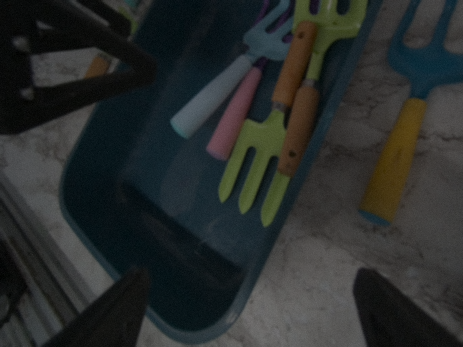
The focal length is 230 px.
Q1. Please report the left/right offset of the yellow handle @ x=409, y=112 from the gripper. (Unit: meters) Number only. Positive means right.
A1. 0.134

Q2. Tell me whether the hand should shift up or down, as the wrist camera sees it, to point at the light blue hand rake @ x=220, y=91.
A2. up

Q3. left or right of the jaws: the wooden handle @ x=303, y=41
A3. right

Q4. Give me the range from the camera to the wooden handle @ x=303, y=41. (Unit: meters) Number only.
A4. 0.213

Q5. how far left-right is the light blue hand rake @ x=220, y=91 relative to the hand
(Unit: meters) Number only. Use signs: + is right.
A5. -0.026

